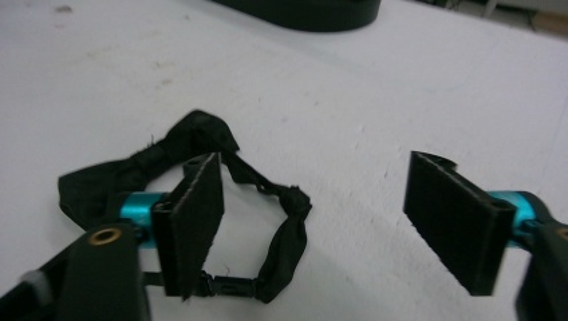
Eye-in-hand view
### Please determine whether the point at (346, 64) is closer to the camera than the point at (58, 145). Answer in JSON.
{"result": false}

### What's the z-distance of the point at (362, 205) from the camera (millimetres)? Roughly is fine. Answer in JSON.
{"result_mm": 159}

### Tell me which of the point at (397, 280) and the point at (394, 104) is more distant from the lens. Answer in JSON.
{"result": "point at (394, 104)"}

